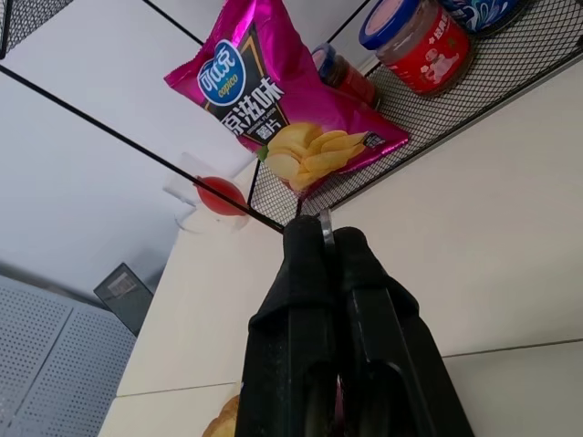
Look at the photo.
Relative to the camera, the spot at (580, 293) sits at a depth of 16.5cm.
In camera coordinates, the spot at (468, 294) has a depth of 20.8cm.
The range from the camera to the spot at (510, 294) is 18.9cm.
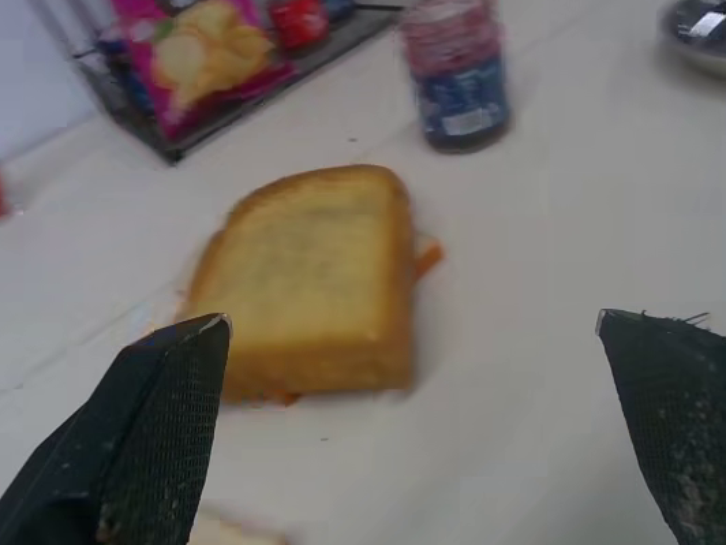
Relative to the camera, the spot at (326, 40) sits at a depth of 55.2cm.
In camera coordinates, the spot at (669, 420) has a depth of 7.8cm.
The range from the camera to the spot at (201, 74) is 45.4cm.
